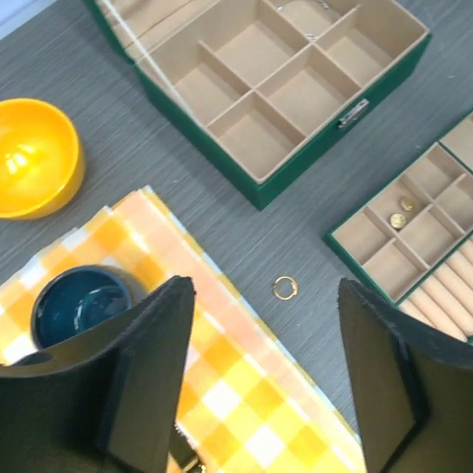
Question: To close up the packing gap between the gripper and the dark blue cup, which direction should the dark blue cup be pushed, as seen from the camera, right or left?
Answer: Right.

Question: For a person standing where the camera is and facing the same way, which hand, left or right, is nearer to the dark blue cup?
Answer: Left.

